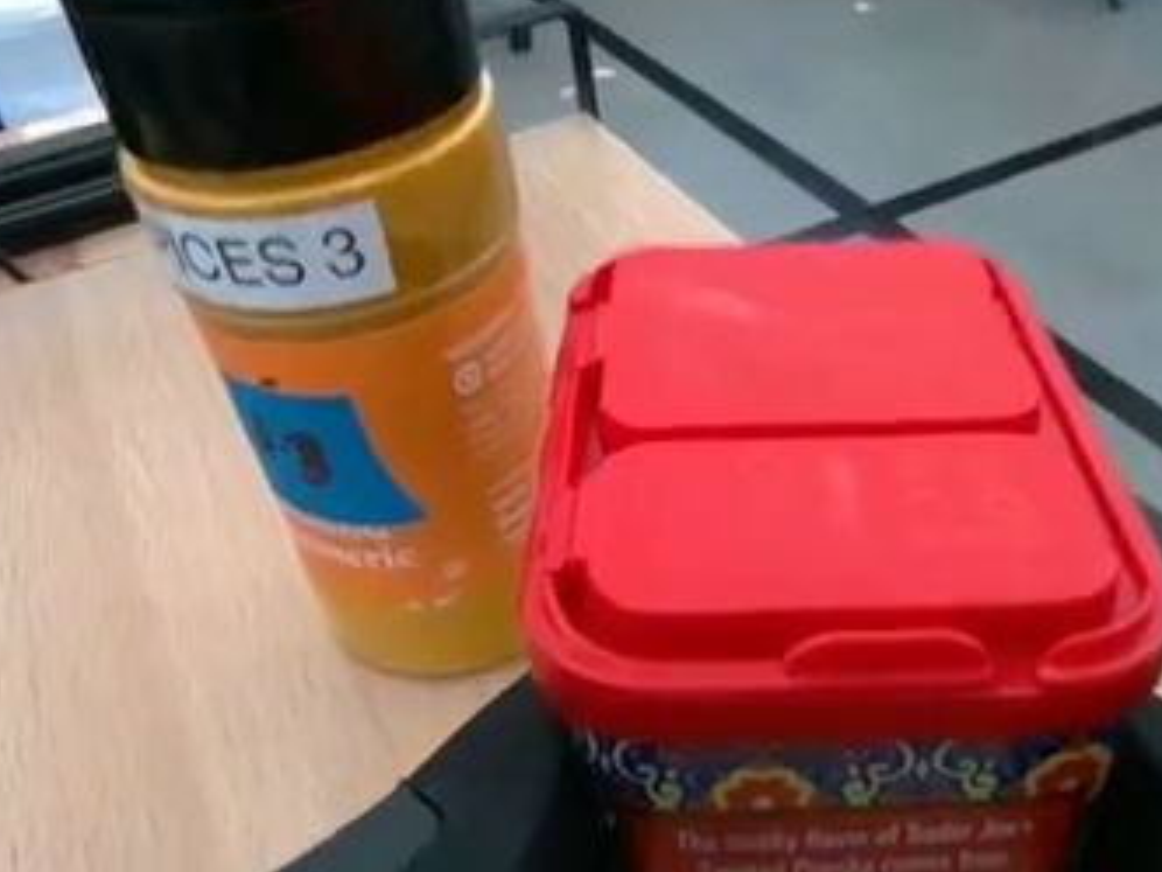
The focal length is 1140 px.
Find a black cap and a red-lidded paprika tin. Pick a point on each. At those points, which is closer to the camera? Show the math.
Black cap: pixel (264, 12), depth ≈ 11.4 cm
Red-lidded paprika tin: pixel (855, 600), depth ≈ 7.4 cm
Depths: 7.4 < 11.4
Answer: red-lidded paprika tin
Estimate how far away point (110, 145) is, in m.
0.652
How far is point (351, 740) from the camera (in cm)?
17.8
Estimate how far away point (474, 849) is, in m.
0.066
